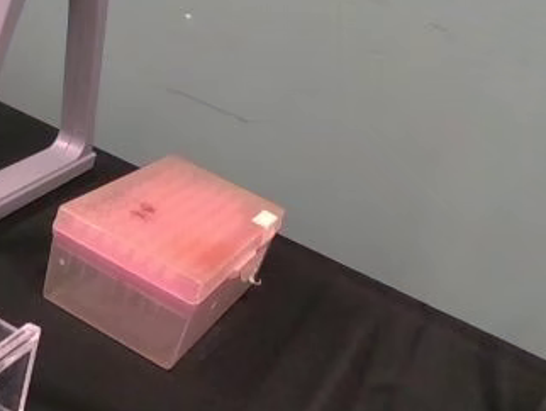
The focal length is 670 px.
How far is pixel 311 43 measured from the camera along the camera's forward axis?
2.376 ft

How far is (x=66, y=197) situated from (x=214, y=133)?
36.8 centimetres

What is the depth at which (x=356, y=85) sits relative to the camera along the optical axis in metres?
0.725

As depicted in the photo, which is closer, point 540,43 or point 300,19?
point 540,43

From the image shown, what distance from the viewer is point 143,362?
32.8 centimetres

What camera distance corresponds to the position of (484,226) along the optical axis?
0.736 m

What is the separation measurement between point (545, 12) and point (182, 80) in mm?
394

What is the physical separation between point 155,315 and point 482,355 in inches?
9.19

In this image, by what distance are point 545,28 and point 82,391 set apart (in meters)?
0.562

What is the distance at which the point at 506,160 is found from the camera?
70.6 cm

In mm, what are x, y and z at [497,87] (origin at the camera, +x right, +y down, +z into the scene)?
(228, -120, 685)

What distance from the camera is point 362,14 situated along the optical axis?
0.699 meters

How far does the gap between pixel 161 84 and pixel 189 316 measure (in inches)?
20.64

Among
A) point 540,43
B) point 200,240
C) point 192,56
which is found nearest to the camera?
point 200,240

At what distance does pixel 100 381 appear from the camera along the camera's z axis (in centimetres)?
30.8

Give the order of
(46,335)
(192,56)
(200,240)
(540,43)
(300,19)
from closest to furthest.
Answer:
1. (46,335)
2. (200,240)
3. (540,43)
4. (300,19)
5. (192,56)

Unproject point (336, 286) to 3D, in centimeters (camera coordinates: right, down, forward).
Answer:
(4.3, 5.5, 45.7)

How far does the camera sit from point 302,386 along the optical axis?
0.354 m

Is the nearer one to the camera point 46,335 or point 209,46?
point 46,335

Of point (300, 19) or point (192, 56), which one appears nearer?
point (300, 19)

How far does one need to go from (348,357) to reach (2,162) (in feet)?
0.886

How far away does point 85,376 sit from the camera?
1.005ft

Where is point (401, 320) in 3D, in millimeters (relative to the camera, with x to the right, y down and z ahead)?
(85, 76, 448)
